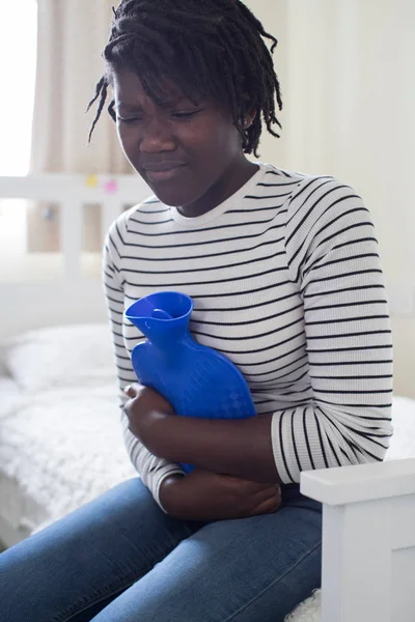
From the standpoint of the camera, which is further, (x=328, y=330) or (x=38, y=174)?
(x=38, y=174)

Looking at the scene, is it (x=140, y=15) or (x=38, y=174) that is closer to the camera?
(x=140, y=15)

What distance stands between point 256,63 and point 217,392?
456 mm

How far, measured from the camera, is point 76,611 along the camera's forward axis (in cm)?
100

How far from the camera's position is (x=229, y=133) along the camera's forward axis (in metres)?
1.07

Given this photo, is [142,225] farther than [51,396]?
No

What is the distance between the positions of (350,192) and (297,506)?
0.42 meters

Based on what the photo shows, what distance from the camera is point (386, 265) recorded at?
261 cm

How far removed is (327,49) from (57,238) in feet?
4.18

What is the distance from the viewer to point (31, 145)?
3.06 meters

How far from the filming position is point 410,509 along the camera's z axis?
78 centimetres

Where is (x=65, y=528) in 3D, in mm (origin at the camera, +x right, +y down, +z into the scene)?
(-197, 302, 1073)

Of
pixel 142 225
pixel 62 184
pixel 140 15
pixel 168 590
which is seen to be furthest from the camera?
pixel 62 184

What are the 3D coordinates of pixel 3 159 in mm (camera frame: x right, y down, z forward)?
(-799, -595, 3027)

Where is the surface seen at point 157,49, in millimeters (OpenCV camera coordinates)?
(-66, -343, 1013)

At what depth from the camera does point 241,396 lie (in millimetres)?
1010

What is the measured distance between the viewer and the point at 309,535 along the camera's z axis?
96cm

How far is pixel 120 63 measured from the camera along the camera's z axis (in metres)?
1.05

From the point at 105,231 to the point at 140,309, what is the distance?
6.86 feet

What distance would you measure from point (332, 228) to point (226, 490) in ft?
1.18

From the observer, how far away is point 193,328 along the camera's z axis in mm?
1095

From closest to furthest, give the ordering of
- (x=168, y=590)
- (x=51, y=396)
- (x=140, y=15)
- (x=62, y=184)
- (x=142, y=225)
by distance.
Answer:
(x=168, y=590) → (x=140, y=15) → (x=142, y=225) → (x=51, y=396) → (x=62, y=184)

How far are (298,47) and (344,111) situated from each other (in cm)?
47
